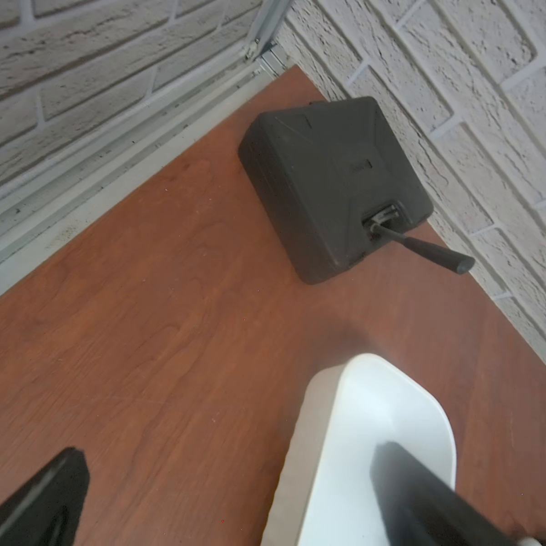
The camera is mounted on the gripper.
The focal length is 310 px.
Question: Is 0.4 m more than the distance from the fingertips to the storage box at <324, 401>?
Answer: yes

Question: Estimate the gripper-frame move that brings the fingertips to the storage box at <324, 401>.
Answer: 0.084 m to the right, then 0.133 m down, then 0.143 m forward

